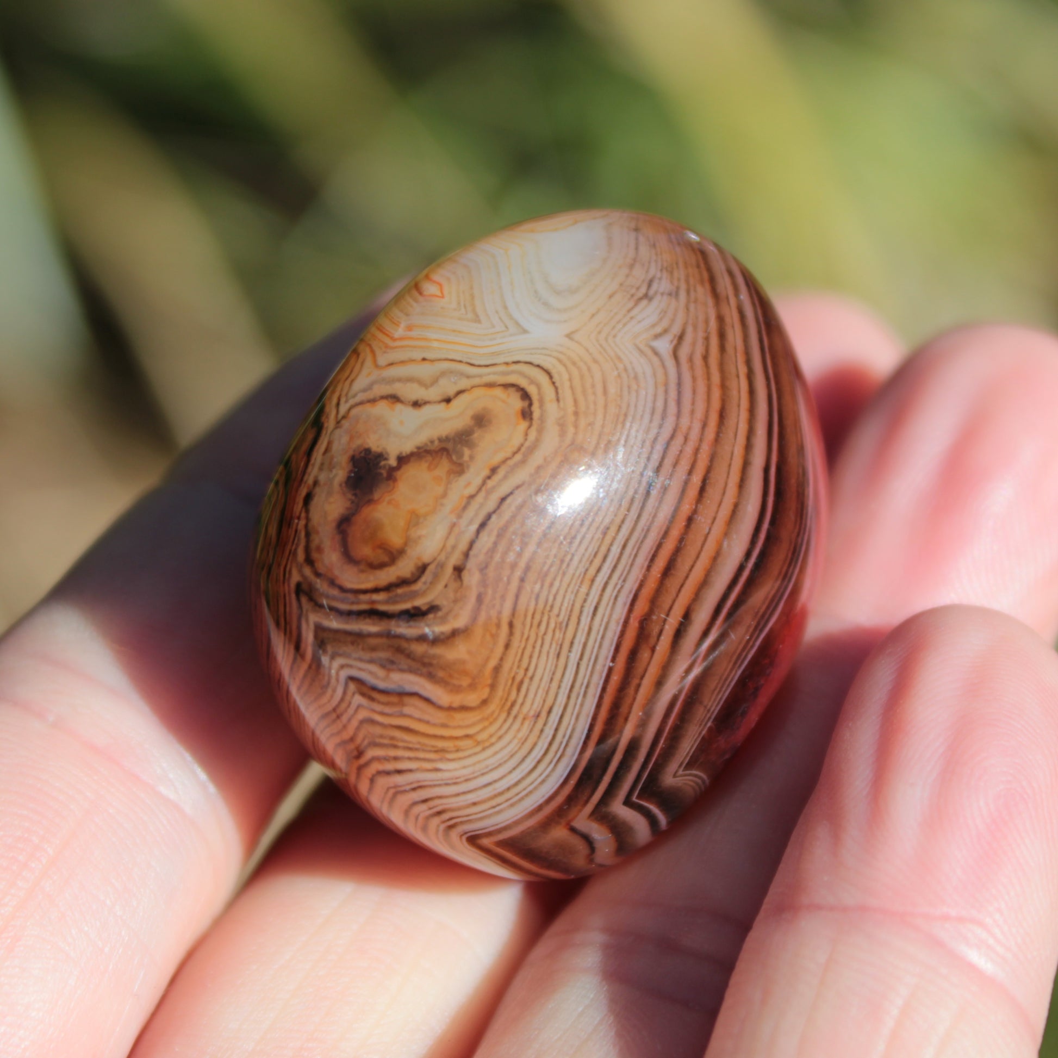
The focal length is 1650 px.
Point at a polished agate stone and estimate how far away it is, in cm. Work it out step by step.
Location: (546, 544)
Edges: (440, 851), (663, 221)
Apparent size = sqrt((663 - 440)^2 + (851 - 221)^2) = 668 px
Physical size ≈ 3.8 cm
Distance = focal length * physical size / apparent size = 1650 * 3.8 / 668 = 9.4 cm
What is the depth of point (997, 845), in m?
0.088
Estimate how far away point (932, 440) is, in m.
0.111
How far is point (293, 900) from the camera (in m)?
0.104
